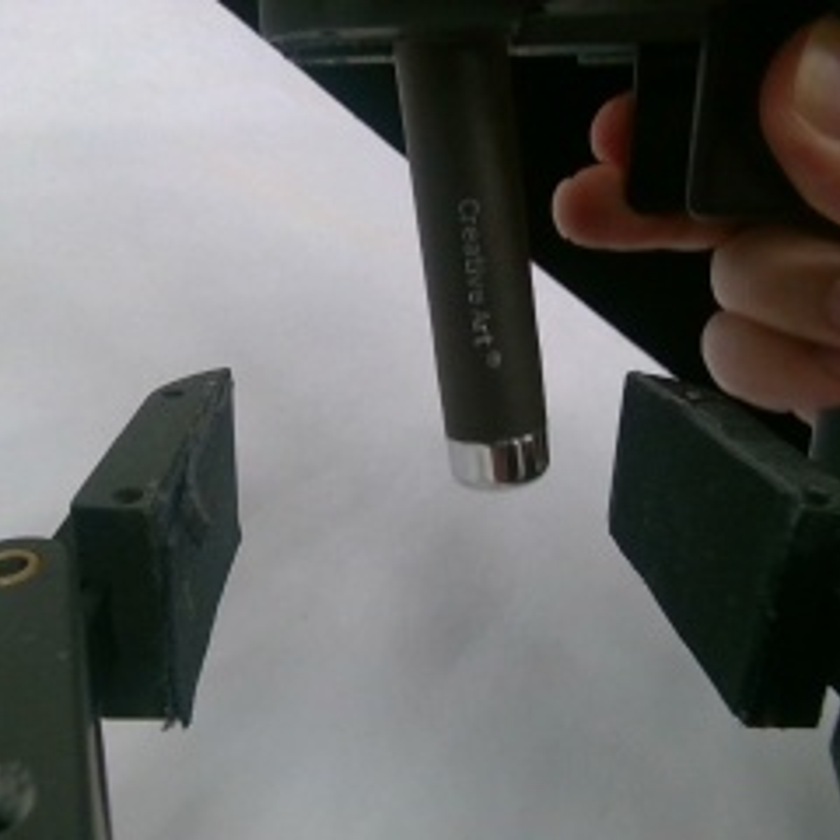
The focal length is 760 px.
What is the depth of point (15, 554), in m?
0.069
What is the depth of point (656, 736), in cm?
21.0
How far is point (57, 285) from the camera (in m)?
0.220
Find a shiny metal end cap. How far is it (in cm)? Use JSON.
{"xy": [502, 463], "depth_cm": 13.4}
